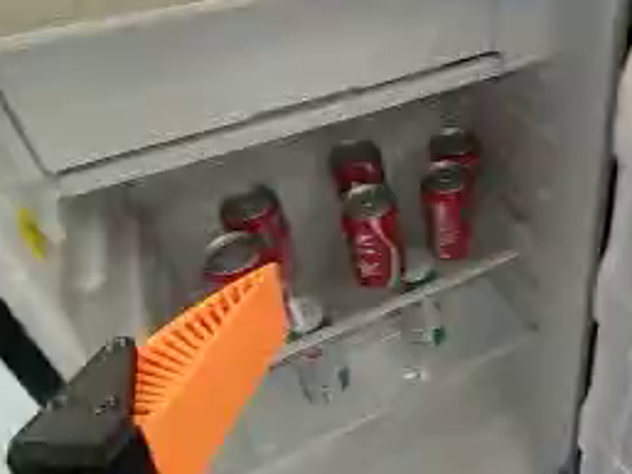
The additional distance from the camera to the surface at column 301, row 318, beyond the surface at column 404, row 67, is 21.0 cm.
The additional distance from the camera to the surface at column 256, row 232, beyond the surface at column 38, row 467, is 50.3 cm.
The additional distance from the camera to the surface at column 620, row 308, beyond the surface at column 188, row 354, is 28.2 cm.
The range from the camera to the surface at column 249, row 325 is 17.7 cm.
